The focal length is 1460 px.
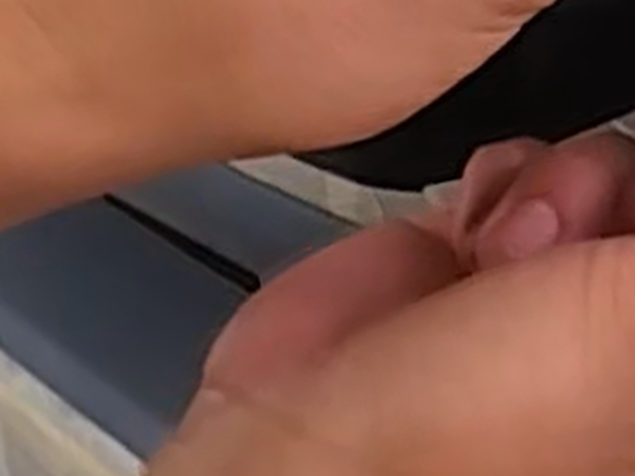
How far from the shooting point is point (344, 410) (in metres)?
0.234

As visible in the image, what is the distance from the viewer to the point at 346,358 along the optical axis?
240 mm

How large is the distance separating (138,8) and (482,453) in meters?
0.084

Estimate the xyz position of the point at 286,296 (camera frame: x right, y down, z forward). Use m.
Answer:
(-0.005, 0.010, 0.263)

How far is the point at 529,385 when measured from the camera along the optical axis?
22.2 centimetres

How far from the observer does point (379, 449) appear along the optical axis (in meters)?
0.227

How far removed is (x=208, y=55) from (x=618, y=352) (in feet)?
0.253

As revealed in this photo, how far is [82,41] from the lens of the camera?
0.677 feet

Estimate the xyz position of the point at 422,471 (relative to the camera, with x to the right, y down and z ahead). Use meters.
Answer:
(0.016, 0.036, 0.225)

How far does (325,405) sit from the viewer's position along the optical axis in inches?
9.33

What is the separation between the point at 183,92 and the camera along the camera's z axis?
206mm

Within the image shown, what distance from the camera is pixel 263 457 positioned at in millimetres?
240

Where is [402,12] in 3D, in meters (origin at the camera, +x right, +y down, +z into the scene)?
(0.012, -0.032, 0.203)

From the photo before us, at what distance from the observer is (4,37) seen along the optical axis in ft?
0.689
